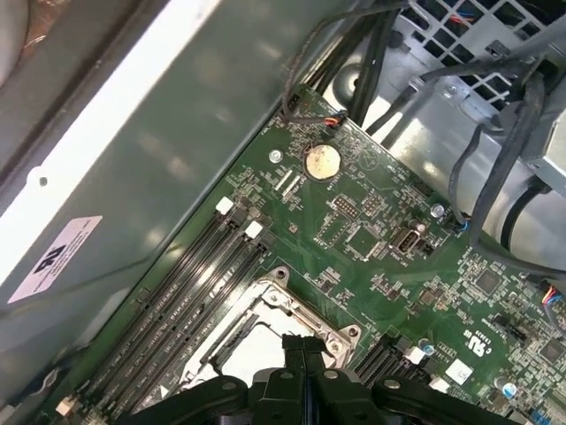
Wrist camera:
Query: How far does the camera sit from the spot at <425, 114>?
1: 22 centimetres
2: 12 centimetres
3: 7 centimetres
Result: 1
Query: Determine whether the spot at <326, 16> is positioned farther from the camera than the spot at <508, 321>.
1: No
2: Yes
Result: 1
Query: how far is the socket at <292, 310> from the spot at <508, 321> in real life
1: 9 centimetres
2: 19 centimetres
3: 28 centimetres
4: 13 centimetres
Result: 4
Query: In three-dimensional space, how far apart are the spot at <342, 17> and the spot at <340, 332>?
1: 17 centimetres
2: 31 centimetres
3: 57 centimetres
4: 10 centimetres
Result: 1
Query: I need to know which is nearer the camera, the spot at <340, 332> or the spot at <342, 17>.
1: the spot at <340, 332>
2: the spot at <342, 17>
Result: 2
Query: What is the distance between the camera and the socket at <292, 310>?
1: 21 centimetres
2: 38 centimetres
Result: 1
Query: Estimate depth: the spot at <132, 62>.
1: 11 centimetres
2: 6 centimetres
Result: 2
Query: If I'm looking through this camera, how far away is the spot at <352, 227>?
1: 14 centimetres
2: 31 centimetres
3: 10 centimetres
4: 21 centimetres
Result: 4
